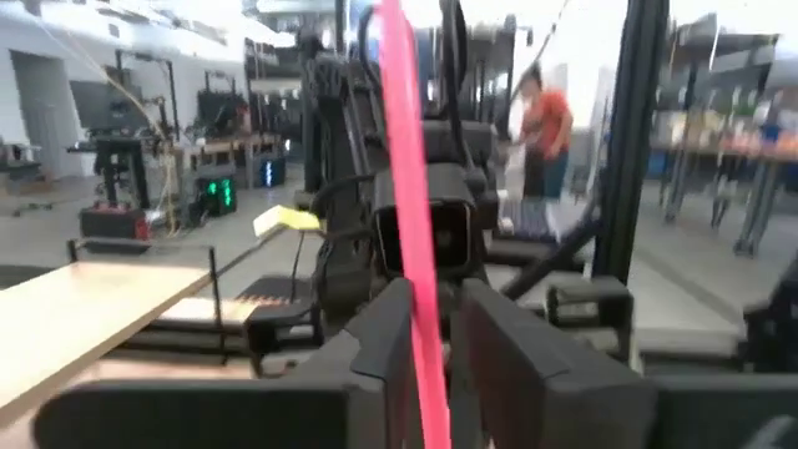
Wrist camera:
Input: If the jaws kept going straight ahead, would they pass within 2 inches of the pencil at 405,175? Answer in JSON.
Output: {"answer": true}
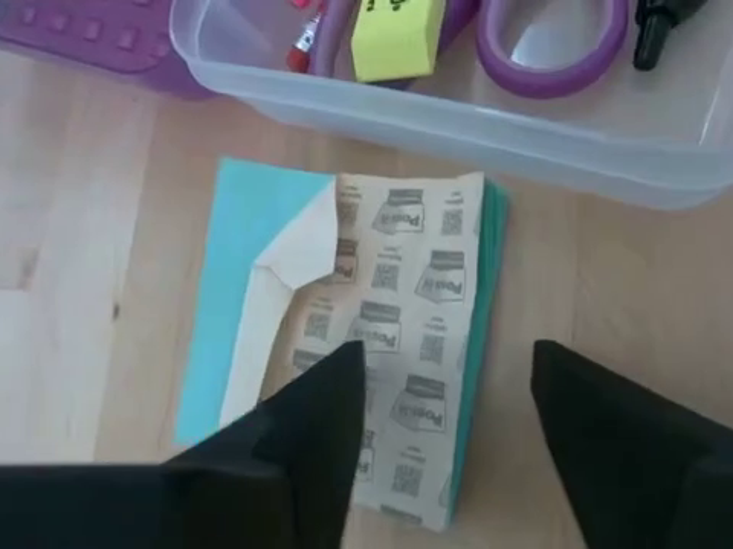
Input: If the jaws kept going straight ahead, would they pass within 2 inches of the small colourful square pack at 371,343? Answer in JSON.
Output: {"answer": true}
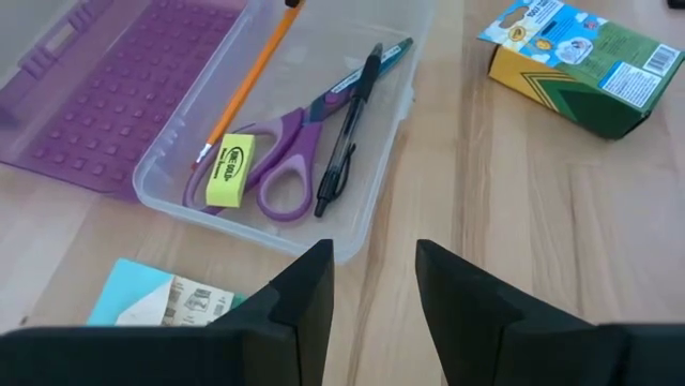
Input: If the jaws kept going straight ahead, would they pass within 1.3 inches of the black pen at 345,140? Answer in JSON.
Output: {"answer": true}
